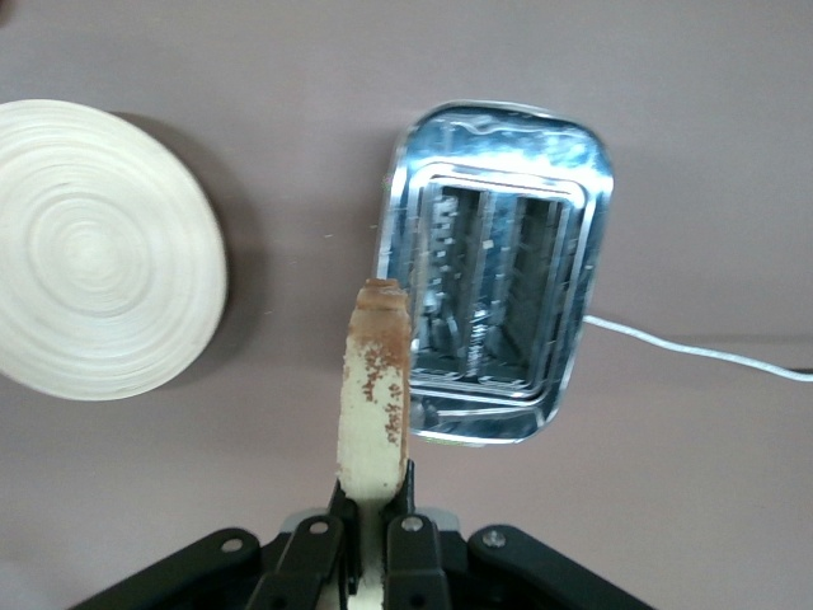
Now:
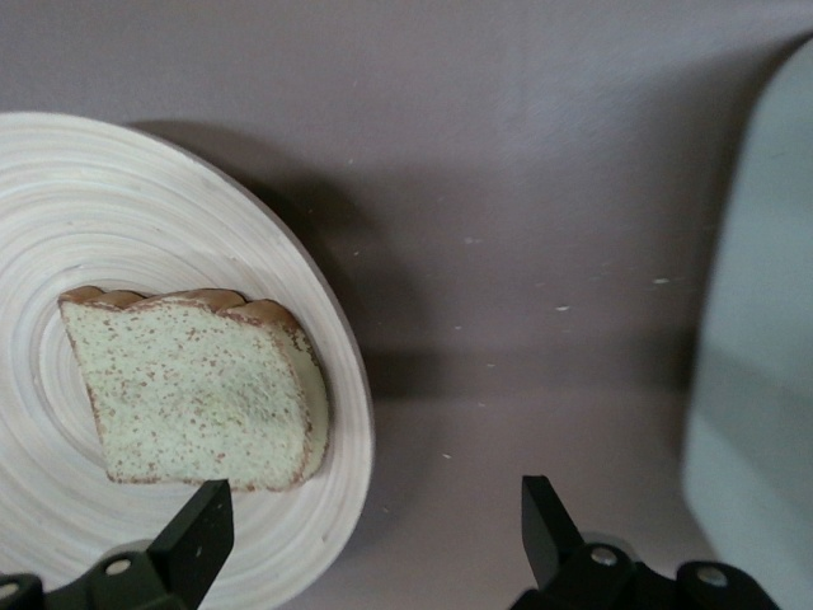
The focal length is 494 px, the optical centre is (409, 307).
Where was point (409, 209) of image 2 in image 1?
[256, 177]
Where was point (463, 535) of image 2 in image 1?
[274, 360]
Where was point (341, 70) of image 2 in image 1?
[227, 105]
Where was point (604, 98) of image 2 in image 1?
[347, 138]
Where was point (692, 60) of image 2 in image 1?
[384, 128]
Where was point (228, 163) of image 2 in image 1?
[163, 141]
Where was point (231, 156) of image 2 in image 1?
[165, 138]
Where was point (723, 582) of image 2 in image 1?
on the gripper
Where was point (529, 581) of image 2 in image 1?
[309, 389]
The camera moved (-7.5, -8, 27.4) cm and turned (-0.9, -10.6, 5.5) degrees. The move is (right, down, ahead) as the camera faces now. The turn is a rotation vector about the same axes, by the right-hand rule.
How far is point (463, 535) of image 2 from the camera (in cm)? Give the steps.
Same point in image 1: (274, 360)
Lens distortion: small
Without the rotation = (274, 360) rotated by (0.9, 10.6, -5.5) degrees = (374, 359)
Parallax in y = 359 - 535 = -176 px
Pixels from centre = 359 - 307 = 52 px
Depth = (focal length * move down - pixels from centre * move ahead) / parallax = (494 * (-8) - 52 * 27.4) / (-176) = (-3952 - 1424.8) / (-176) = -5376.8 / (-176) = 30.6 cm
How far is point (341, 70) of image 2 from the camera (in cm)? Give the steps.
Same point in image 1: (227, 105)
Lens distortion: small
Without the rotation = (227, 105) rotated by (0.9, 10.6, -5.5) degrees = (307, 120)
Parallax in y = 120 - 70 = 50 px
Pixels from centre = 120 - 307 = -187 px
Depth = (focal length * move down - pixels from centre * move ahead) / parallax = (494 * (-8) - (-187) * 27.4) / 50 = (-3952 - (-5123.8)) / 50 = 1171.8 / 50 = 23.4 cm
